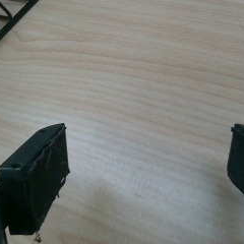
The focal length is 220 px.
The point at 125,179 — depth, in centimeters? 12.4
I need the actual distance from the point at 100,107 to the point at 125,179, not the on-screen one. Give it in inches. 2.1
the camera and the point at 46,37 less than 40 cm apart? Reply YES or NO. YES.
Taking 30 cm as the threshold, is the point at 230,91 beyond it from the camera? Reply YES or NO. NO.
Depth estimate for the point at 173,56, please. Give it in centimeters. 16.1
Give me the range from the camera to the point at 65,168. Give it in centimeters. 9.3
